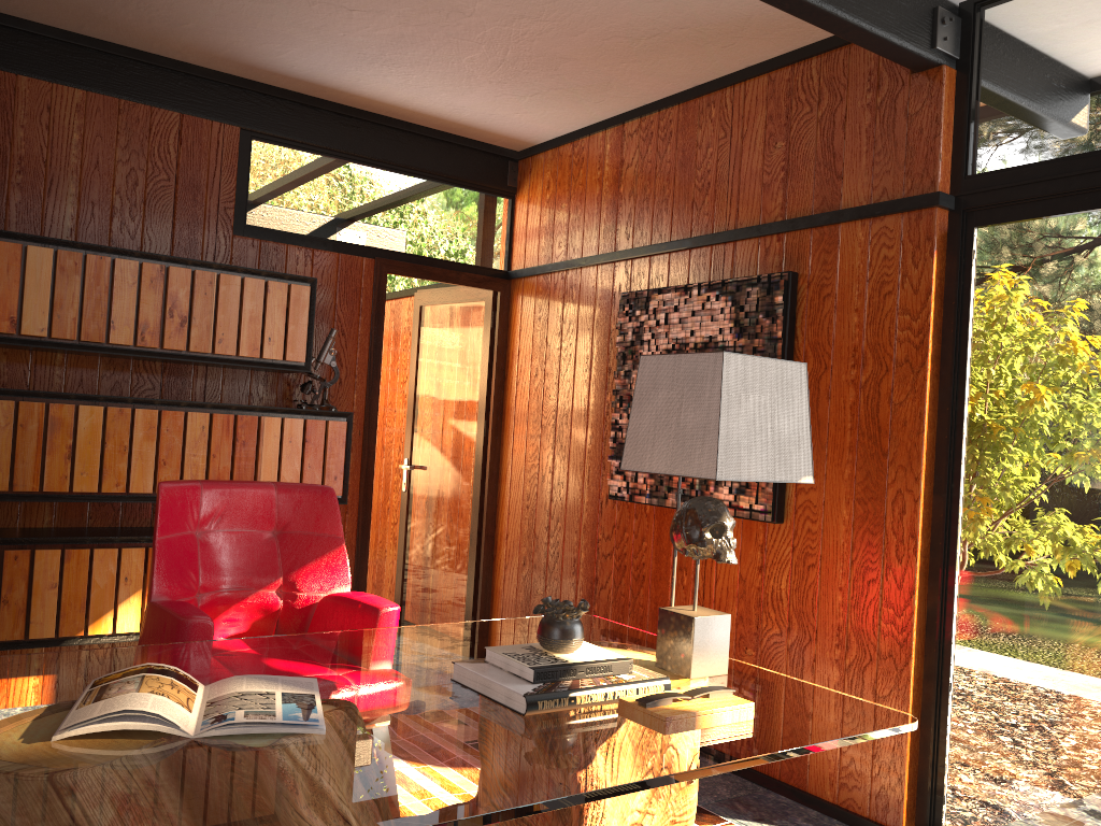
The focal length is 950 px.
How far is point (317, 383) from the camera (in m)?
3.968
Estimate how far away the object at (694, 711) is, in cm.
185.2
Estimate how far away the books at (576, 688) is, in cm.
200.6
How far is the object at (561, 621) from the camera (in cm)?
204.2
